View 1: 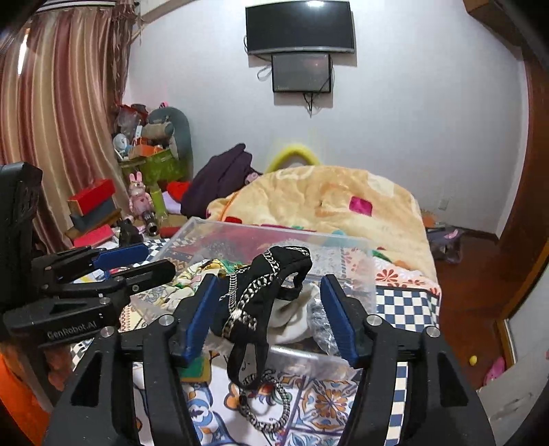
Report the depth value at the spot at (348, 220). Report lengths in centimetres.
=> 59.7 cm.
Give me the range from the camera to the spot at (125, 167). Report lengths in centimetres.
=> 142.6 cm.
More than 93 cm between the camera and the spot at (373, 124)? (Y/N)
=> Y.
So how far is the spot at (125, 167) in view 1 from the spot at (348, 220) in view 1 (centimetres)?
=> 171.6 cm.
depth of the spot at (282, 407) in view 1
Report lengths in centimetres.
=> 15.3 cm.
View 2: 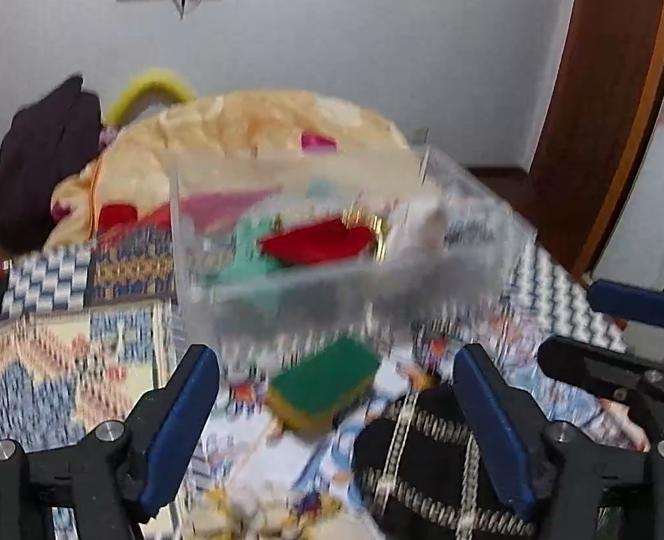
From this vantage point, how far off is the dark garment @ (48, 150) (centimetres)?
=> 66.5 cm.
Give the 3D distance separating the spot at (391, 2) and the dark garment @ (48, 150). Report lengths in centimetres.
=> 149.8 cm.
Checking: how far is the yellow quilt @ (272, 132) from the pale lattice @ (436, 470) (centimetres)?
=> 77.3 cm.
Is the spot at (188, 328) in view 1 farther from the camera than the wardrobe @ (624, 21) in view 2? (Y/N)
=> N.
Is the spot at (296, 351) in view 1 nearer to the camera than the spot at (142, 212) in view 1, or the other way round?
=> The spot at (296, 351) in view 1.
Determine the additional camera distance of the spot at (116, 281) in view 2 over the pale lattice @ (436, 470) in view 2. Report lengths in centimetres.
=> 11.4 cm.
